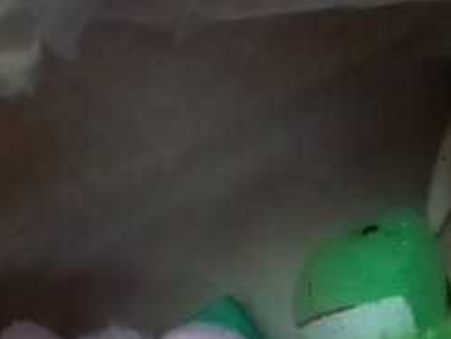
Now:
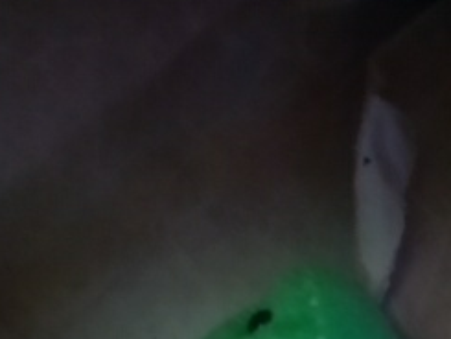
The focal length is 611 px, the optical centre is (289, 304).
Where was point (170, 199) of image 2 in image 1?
[314, 155]
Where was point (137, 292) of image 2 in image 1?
[282, 207]
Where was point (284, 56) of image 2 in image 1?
[401, 83]
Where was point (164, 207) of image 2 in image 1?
[309, 159]
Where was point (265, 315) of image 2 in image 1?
[373, 228]
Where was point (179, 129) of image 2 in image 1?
[329, 114]
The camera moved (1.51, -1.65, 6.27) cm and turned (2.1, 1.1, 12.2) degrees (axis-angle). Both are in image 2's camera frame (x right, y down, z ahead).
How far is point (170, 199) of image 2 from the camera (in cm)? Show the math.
Same point in image 1: (314, 155)
Lens distortion: small
Corrected for the turn = (314, 155) rotated by (-2.1, -1.1, -12.2) degrees = (273, 178)
Shift in x = 273 - 170 = 103 px
Pixels from centre = 273 - 289 = -16 px
Depth = (focal length × move right - pixels from centre × move ahead) / shift = (611 × 1.51 - (-16) × 6.27) / 103 = (922.61 - (-100.32)) / 103 = 1022.93 / 103 = 9.9 cm
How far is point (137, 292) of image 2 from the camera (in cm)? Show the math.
Same point in image 1: (282, 207)
Lens distortion: small
Corrected for the turn = (282, 207) rotated by (-2.1, -1.1, -12.2) degrees = (253, 234)
Shift in x = 253 - 137 = 116 px
Pixels from centre = 253 - 289 = -36 px
Depth = (focal length × move right - pixels from centre × move ahead) / shift = (611 × 1.51 - (-36) × 6.27) / 116 = (922.61 - (-225.72)) / 116 = 1148.33 / 116 = 9.9 cm
